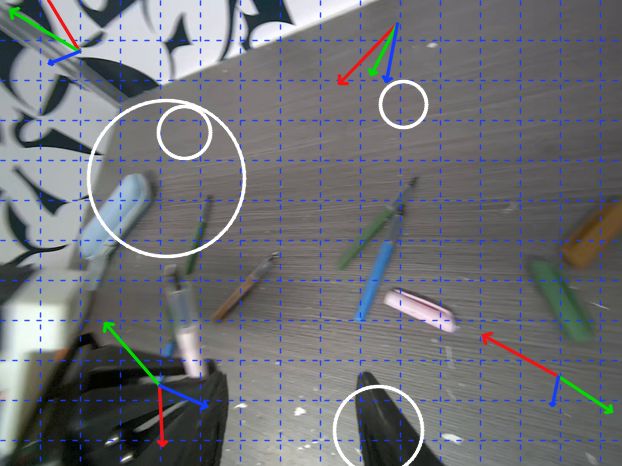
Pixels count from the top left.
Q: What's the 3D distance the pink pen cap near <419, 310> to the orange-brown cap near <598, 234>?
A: around 14.0 cm
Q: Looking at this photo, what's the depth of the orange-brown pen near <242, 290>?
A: around 33.6 cm
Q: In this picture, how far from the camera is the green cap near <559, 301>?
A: around 20.9 cm
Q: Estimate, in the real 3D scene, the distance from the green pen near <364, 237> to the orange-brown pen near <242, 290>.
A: around 16.8 cm
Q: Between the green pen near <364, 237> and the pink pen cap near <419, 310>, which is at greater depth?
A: the green pen
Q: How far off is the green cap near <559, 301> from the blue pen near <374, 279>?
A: around 13.9 cm
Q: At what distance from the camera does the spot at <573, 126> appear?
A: around 24.8 cm
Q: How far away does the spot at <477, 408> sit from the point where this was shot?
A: around 21.8 cm
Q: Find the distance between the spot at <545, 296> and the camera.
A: around 21.8 cm
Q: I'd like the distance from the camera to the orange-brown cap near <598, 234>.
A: around 21.2 cm
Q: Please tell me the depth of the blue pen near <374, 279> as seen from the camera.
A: around 27.2 cm
